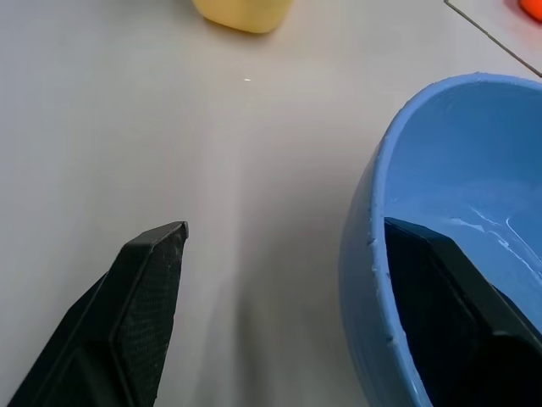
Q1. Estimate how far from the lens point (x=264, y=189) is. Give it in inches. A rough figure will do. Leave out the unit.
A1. 6

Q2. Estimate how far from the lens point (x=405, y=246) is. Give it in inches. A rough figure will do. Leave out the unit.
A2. 3

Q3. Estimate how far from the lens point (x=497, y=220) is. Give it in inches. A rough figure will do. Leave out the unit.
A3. 5

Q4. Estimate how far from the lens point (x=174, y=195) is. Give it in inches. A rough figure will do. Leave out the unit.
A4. 5

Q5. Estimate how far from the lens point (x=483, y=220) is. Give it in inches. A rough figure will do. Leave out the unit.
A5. 6

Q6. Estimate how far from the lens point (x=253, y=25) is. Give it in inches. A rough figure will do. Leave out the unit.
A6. 7

